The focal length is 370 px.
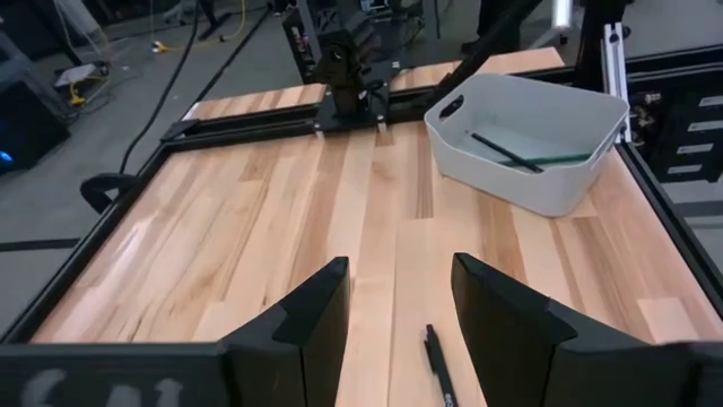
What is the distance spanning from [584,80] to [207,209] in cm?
59.8

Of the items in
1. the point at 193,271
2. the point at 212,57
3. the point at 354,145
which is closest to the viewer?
the point at 193,271

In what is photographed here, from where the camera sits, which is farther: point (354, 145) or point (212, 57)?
point (212, 57)

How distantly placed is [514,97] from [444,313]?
309 mm

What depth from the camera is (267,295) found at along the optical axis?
16.59 inches

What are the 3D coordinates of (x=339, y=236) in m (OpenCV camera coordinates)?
(-0.032, 0.038, 0.463)

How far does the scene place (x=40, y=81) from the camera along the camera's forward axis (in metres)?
3.193

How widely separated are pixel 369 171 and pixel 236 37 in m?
4.215

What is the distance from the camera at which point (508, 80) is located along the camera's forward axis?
48.2 cm

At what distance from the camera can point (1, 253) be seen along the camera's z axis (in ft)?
7.034

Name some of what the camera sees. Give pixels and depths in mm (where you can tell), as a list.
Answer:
- green pencil (560, 159)
- dark stick (505, 152): 480 mm

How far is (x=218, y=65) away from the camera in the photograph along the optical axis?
363.1cm

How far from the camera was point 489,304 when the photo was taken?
7.9cm

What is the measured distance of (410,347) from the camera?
343 mm

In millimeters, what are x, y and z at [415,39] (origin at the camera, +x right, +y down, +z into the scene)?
(389, -1307, 2838)

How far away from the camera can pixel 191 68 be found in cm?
374.8

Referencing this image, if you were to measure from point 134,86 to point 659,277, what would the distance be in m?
4.505

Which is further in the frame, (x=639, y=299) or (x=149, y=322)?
(x=149, y=322)
